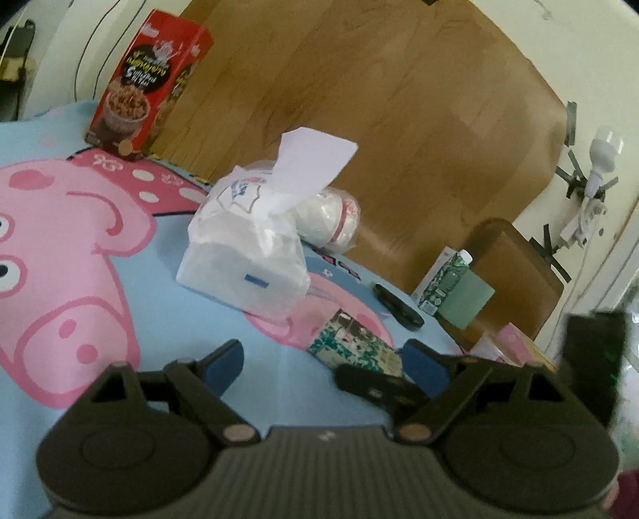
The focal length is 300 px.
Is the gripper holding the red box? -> No, the red box is standing away from the gripper.
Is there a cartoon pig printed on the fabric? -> Yes, the fabric shows a pink cartoon pig.
Could you tell me how far apart the point at (443,286) and the red cereal box at (148,84) really are? Reply in plain English. -> Approximately 548 mm.
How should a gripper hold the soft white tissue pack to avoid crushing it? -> Gently, by its sides
